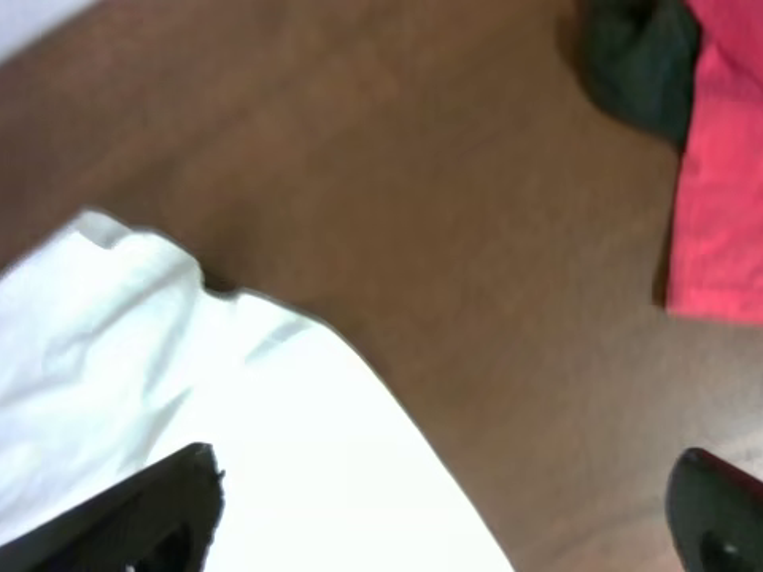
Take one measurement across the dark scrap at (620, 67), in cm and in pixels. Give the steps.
True size ≈ 6.0 cm
Endpoints: (579, 63), (693, 75)
Apparent size = √((693 - 579)² + (75 - 63)²) = 115 px
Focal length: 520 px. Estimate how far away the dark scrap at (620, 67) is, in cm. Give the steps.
Distance = focal length · true size / apparent size = 520 · 6.0 / 115 = 27.1 cm
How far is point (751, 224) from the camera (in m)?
0.275
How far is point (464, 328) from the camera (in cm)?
28.3
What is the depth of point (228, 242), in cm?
29.2
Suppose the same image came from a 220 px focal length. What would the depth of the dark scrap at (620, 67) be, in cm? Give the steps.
Distance = focal length · true size / apparent size = 220 · 6.0 / 115 = 11.5 cm
